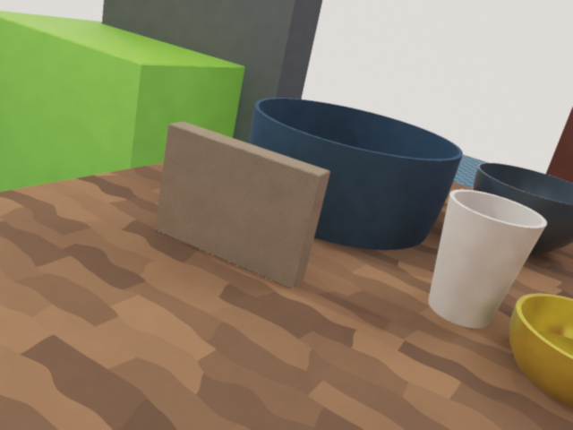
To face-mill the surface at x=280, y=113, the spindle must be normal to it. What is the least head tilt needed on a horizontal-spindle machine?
~1°
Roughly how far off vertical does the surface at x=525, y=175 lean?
~3°
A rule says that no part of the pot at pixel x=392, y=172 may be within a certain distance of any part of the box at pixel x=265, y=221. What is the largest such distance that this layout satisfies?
~75 mm
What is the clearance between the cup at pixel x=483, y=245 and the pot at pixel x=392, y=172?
~59 mm
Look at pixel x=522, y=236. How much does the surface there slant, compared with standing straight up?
~7°
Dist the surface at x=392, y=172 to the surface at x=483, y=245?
~117 mm
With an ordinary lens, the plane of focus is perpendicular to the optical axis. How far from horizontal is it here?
~69°
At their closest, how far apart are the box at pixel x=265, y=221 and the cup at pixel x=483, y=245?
~90 mm
